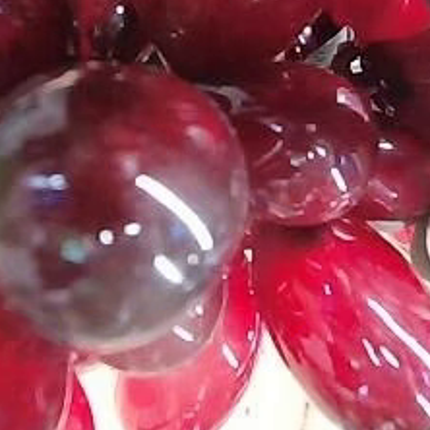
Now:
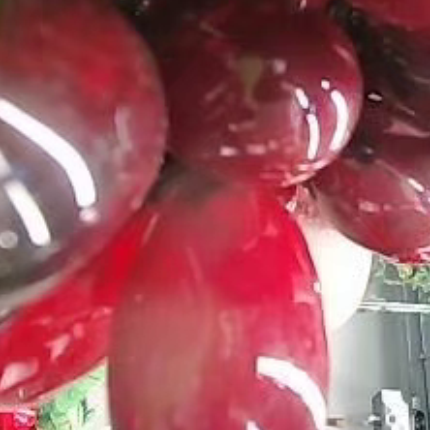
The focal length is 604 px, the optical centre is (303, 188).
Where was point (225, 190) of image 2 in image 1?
moved
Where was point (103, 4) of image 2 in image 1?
on the gripper
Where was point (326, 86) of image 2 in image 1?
moved
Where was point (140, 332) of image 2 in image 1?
moved
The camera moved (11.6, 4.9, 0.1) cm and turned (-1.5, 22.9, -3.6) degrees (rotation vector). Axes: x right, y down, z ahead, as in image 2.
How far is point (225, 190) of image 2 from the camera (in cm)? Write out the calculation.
Match in image 1: it moved, so can't triangulate
Depth: about 7.3 cm
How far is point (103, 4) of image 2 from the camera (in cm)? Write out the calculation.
Match in image 1: it moves with the camera, so can't triangulate
Depth: about 6.0 cm
